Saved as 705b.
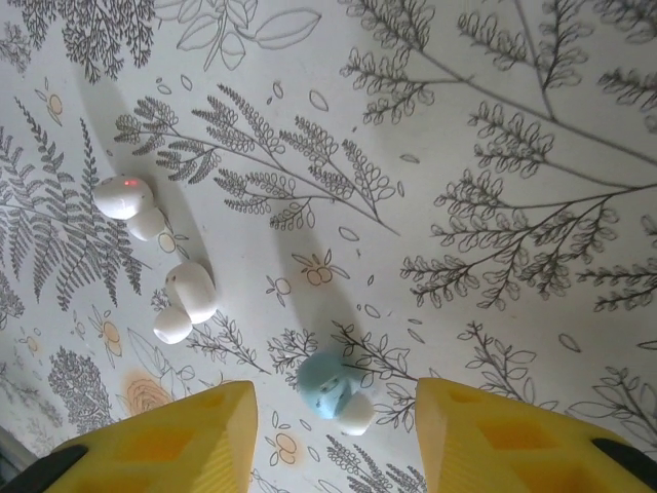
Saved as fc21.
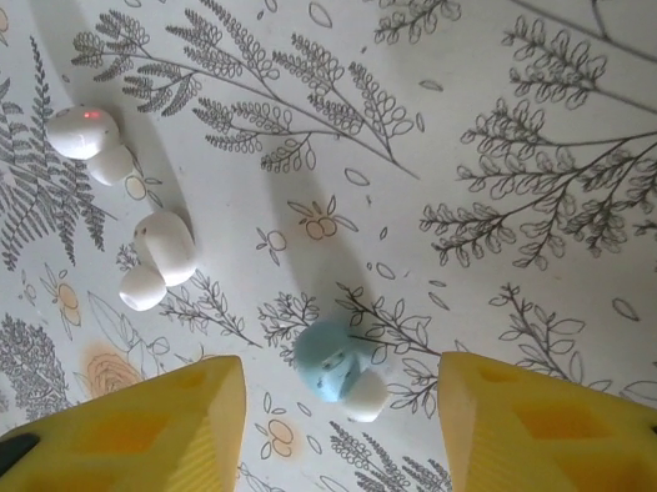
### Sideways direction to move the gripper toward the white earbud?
left

